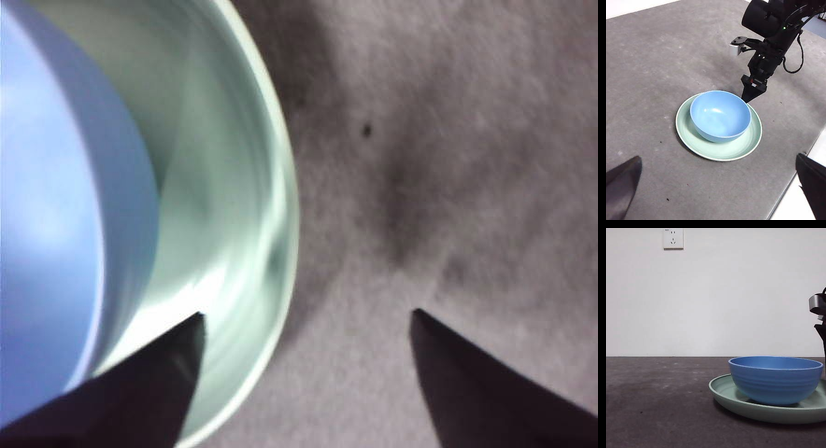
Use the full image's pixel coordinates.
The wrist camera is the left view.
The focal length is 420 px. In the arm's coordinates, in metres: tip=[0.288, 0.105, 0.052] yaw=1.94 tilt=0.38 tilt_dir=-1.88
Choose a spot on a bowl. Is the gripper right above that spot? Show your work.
Bowl: pixel (47, 234)
Spot straight below the gripper: (332, 296)
Gap right in the image ≈ -0.113 m
Gap up in the image ≈ 0.017 m
Image right, in the arm's axes = (cos(yaw), sin(yaw)) = (cos(1.94), sin(1.94)) = (-0.361, 0.933)
Image up, in the arm's axes = (-sin(yaw), cos(yaw)) = (-0.933, -0.361)
Move = gap right · image right + gap up · image up = -0.113 · (-0.361, 0.933) + 0.017 · (-0.933, -0.361) = (0.025, -0.112) m
New position = tip + move = (0.288, 0.105) + (0.025, -0.112) = (0.313, -0.007) m
Distance to move = √(0.025² + (-0.112)²) = 0.115 m
Lined up (within 0.02 m)? 0.115 ≥ 0.02, so no
